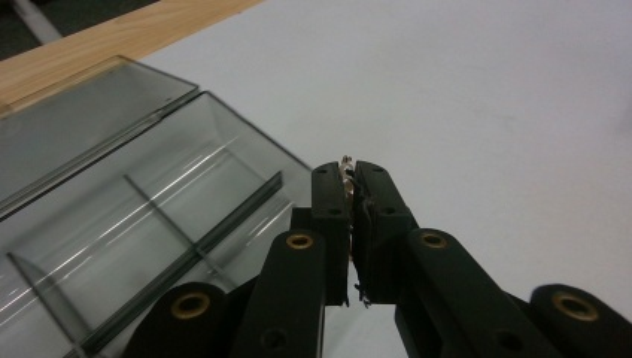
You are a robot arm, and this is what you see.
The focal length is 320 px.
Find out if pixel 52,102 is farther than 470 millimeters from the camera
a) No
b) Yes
a
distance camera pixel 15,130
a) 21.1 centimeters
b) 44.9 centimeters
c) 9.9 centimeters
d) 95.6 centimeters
a
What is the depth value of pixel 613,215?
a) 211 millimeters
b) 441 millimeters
a
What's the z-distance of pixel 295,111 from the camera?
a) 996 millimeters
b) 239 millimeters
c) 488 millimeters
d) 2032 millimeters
b
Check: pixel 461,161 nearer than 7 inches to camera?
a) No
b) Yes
a
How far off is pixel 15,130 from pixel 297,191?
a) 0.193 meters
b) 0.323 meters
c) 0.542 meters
a
